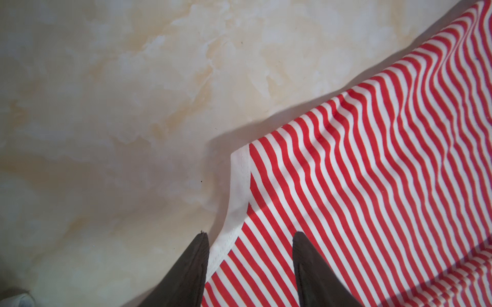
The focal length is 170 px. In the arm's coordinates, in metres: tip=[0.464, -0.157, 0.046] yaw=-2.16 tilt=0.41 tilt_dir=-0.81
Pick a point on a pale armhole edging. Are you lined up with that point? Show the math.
Pale armhole edging: at (239, 192)
Where the gripper would land: (241, 219)
Offset right in the image ≈ -0.001 m
Offset up in the image ≈ 0.018 m
Image right, in the arm's axes = (cos(yaw), sin(yaw)) = (cos(-2.16), sin(-2.16)) = (-0.556, -0.831)
Image up, in the arm's axes = (-sin(yaw), cos(yaw)) = (0.831, -0.556)
Move = offset right × image right + offset up × image up = -0.001 × (-0.556, -0.831) + 0.018 × (0.831, -0.556) = (0.016, -0.009) m
New position = tip + move = (0.464, -0.157) + (0.016, -0.009) = (0.480, -0.166) m
Length of the move = √(0.016² + (-0.009)²) = 0.018 m
Lined up (within 0.02 m)? 0.018 < 0.02, so yes
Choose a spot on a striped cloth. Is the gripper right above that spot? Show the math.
Striped cloth: at (371, 175)
Where the gripper would land: (241, 219)
Offset right in the image ≈ 0.106 m
Offset up in the image ≈ 0.026 m
Image right, in the arm's axes = (cos(yaw), sin(yaw)) = (cos(-2.16), sin(-2.16)) = (-0.556, -0.831)
Image up, in the arm's axes = (-sin(yaw), cos(yaw)) = (0.831, -0.556)
Move = offset right × image right + offset up × image up = 0.106 × (-0.556, -0.831) + 0.026 × (0.831, -0.556) = (-0.037, -0.103) m
New position = tip + move = (0.464, -0.157) + (-0.037, -0.103) = (0.427, -0.260) m
Length of the move = √((-0.037)² + (-0.103)²) = 0.109 m
Lined up (within 0.02 m)? 0.109 ≥ 0.02, so no
